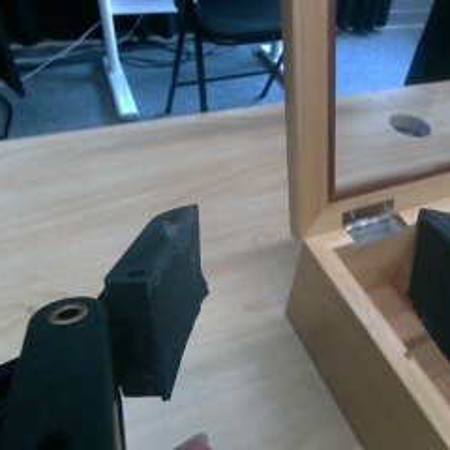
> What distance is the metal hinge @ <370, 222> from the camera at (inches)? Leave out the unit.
9.5
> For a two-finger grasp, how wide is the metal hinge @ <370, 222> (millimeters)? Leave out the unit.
20
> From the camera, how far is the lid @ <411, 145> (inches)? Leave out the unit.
10.1
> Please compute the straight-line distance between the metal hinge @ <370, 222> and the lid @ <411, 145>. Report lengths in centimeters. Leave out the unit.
5.9
